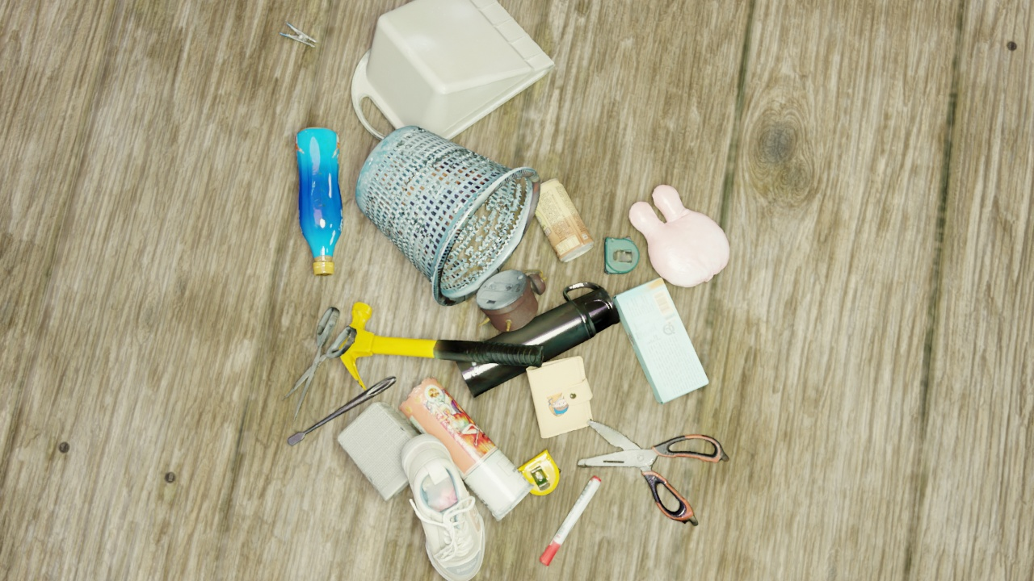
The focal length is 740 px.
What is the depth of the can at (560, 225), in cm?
111.1
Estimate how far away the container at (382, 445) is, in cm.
105.4
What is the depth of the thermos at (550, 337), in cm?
109.3
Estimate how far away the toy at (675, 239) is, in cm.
111.2
